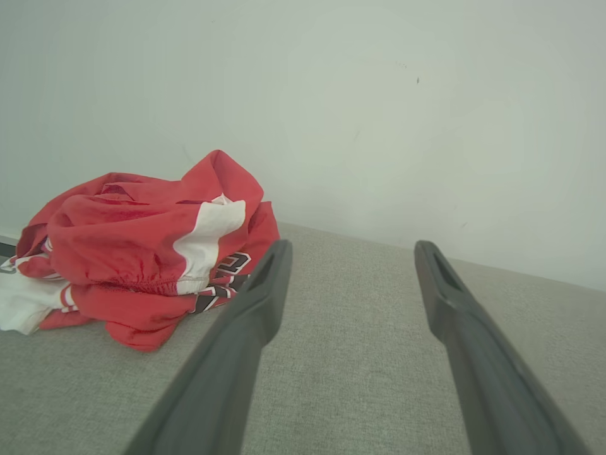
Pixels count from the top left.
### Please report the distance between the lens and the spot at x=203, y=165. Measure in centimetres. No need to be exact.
Depth: 33 centimetres.

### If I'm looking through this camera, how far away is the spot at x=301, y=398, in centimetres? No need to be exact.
Looks like 22 centimetres.

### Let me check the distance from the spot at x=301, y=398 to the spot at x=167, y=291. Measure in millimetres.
134 millimetres or so.

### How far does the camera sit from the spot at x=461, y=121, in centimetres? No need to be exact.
Close to 53 centimetres.

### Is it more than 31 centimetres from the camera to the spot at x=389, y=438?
no

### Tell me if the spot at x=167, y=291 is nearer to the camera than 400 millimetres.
yes

